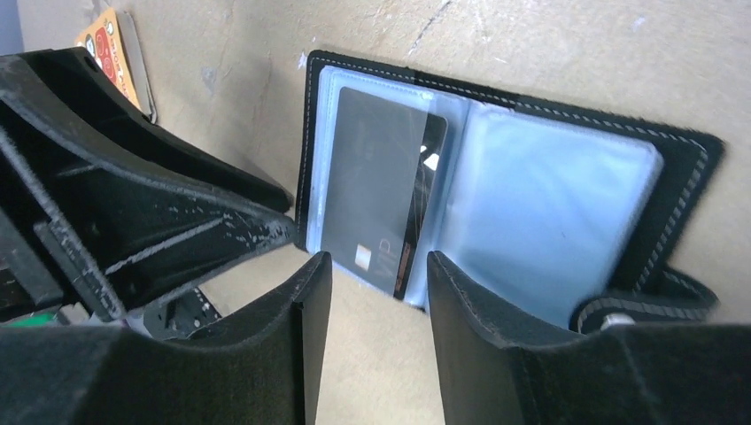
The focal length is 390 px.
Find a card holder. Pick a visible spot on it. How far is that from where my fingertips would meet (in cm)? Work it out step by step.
Where the fingertips would meet: at (378, 258), depth ≈ 15.0 cm
Card holder: at (661, 158), depth ≈ 10.8 cm
Ahead = object depth − fingertip depth = 10.8 − 15.0 = -4.2 cm
Right of the fingertips ≈ 8.1 cm
Down from the fingertips ≈ -3.2 cm
Distance = √(ahead² + right² + down²) = √((-4.2)² + 8.1² + (-3.2)²) = 9.7 cm
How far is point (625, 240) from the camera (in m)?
0.116
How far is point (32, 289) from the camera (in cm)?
14.4
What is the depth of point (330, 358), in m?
0.243
